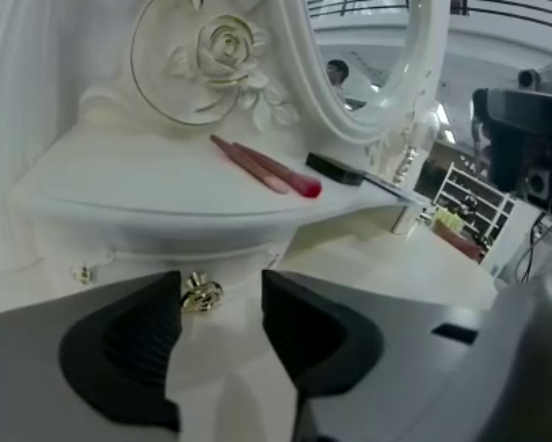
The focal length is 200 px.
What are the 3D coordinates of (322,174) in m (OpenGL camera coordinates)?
(0.062, 0.059, -0.269)

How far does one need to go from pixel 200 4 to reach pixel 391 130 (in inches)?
18.13

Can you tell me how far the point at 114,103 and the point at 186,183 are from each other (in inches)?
4.34

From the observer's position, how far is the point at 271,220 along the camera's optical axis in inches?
4.62

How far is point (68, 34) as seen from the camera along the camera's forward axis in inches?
2.37

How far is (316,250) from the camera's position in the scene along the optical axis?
0.31 metres

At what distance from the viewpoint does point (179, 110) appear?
0.504 ft

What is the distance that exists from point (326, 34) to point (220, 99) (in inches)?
157.43

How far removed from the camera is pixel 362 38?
241.4 centimetres

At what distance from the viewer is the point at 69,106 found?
0.09m

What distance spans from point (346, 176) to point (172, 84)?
8.95 inches

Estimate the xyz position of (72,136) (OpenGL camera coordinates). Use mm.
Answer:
(-147, 56, -93)

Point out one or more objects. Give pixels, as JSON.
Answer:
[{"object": "small gold knob", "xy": [200, 296]}]

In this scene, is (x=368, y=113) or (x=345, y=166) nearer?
(x=345, y=166)

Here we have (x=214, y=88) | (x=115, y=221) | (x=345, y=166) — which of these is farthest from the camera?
(x=345, y=166)

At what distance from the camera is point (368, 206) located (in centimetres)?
25.2

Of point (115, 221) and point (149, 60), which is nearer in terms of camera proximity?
point (115, 221)

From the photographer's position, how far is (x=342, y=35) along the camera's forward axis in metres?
2.52
